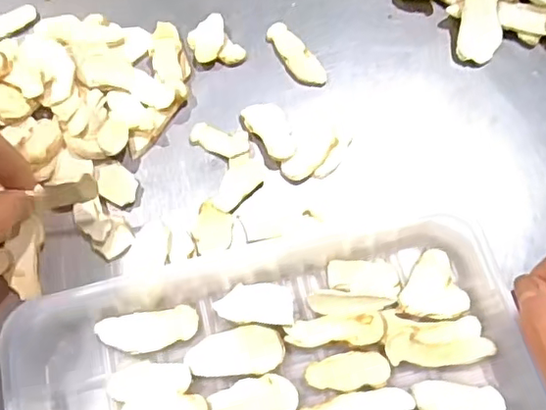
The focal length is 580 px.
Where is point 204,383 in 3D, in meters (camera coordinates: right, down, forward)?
(-0.033, 0.084, 0.274)

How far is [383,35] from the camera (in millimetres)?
359

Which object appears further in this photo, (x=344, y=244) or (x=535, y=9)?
(x=535, y=9)

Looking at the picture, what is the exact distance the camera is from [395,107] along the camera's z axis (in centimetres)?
34.0

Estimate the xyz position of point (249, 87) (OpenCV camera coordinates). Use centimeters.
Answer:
(-1.4, -7.0, 34.2)

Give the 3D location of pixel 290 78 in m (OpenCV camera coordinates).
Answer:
(0.010, -0.075, 0.344)

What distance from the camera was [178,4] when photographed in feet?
1.184

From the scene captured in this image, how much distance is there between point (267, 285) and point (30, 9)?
225 mm

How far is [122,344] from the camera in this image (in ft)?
0.913

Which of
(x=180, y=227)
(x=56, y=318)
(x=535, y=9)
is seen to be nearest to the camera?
(x=56, y=318)

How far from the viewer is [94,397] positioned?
0.886 feet

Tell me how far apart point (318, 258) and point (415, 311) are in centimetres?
5.4

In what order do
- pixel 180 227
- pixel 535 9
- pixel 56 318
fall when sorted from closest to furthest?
pixel 56 318
pixel 180 227
pixel 535 9

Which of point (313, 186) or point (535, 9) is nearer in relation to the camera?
point (313, 186)

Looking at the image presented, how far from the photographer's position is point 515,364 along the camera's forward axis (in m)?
0.277

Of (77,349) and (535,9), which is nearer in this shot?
(77,349)

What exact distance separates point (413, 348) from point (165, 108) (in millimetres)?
183

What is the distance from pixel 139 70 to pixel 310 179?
117 millimetres

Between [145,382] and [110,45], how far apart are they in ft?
0.615

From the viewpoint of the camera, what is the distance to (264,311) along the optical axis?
11.07 inches

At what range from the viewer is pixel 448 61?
1.158 feet

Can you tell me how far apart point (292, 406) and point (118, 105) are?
0.614 ft

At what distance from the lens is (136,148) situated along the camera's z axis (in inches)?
12.56
